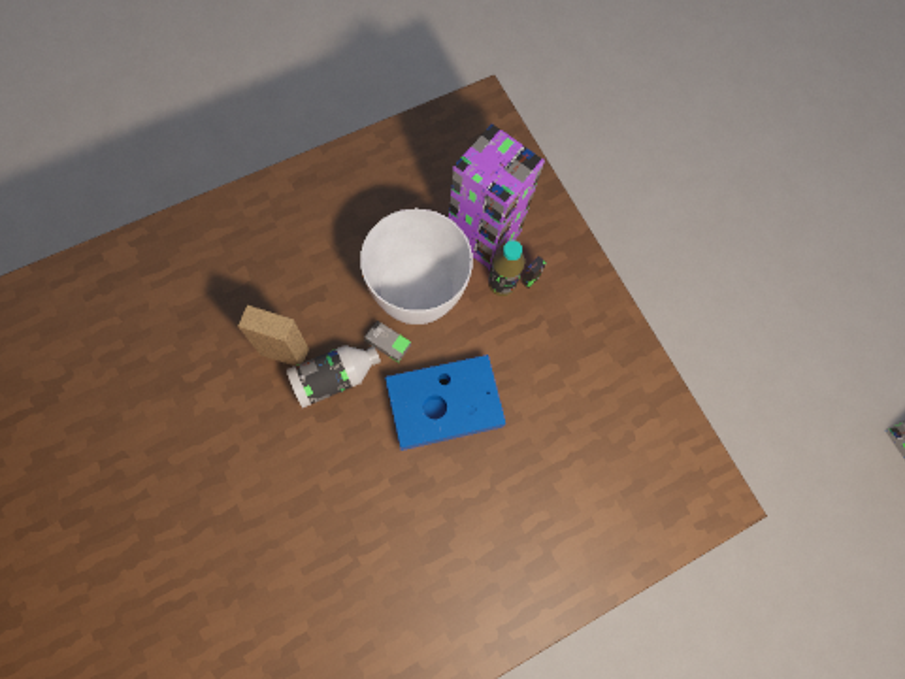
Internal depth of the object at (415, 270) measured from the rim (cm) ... 13
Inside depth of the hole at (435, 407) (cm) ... 3
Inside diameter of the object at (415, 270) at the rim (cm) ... 18
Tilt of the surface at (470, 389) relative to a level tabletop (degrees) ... 0
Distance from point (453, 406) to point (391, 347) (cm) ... 15
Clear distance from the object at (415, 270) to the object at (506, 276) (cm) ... 4
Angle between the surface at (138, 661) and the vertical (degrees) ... 90
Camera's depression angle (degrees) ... 73
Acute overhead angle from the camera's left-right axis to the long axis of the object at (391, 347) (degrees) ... 33
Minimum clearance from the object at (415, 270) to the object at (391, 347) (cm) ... 2
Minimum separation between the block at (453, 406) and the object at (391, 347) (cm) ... 3
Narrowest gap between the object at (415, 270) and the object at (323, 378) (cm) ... 6
